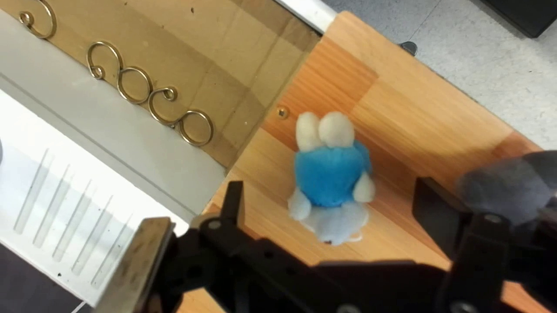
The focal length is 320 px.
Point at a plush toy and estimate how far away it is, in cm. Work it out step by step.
Location: (335, 187)
Edge pixels: (326, 242), (340, 112)
Apparent size = √((340 − 326)² + (242 − 112)²) = 131 px
Real size ≈ 7.4 cm
Depth = focal length × real size ÷ apparent size = 320 × 7.4 ÷ 131 = 18.1 cm
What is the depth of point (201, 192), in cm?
26.0
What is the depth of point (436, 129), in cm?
17.3
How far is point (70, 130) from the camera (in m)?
0.229
